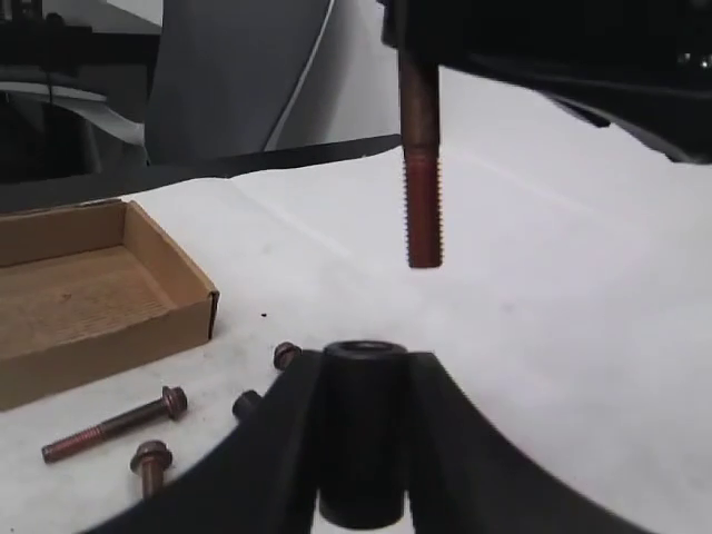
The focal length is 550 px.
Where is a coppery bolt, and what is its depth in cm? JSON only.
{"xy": [422, 168], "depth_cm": 12.7}
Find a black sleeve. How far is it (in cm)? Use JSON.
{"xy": [362, 444], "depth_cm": 10.3}
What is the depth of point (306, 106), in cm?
109.1
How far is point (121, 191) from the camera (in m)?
0.568
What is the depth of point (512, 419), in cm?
36.5
